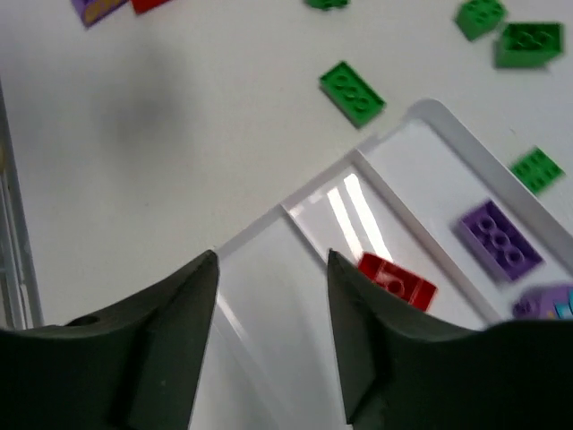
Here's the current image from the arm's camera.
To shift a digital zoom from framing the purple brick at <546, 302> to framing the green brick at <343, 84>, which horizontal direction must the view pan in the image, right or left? left
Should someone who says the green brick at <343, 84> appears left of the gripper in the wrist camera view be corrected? yes
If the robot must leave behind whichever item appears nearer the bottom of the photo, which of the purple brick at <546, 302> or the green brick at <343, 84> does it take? the green brick
